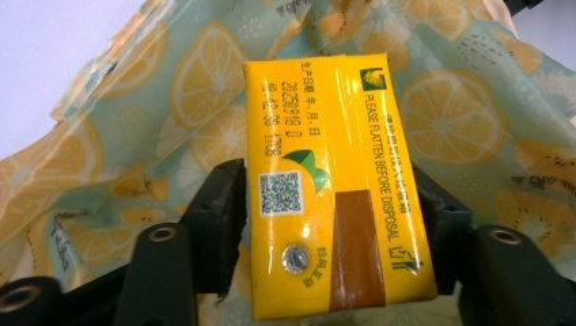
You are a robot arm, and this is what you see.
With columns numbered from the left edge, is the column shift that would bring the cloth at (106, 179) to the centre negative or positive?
Positive.
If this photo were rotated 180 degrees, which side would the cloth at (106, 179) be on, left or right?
Right.
